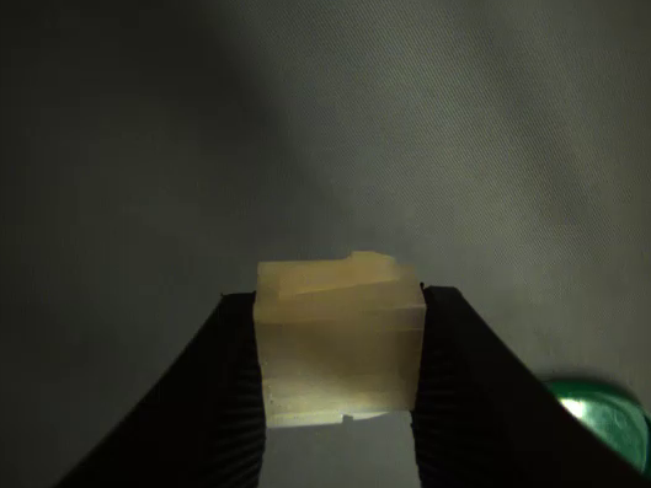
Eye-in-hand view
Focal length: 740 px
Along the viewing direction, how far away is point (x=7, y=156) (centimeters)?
about 19.2 cm
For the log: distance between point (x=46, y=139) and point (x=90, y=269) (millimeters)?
about 38 mm
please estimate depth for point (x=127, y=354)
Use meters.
about 0.221 m
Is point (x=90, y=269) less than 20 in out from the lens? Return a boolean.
true
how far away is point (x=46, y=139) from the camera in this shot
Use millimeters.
about 192 mm
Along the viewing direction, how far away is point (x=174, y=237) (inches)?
about 8.1 in
